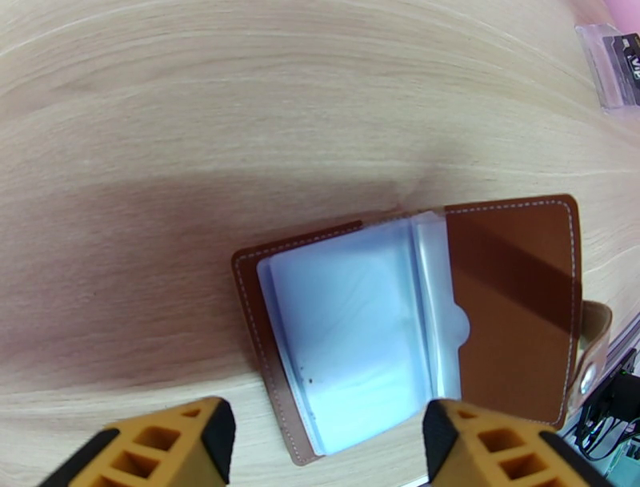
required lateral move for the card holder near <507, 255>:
right
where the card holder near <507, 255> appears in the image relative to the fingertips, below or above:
above
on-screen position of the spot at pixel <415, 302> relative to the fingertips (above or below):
above
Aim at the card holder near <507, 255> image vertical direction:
up
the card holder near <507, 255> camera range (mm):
115
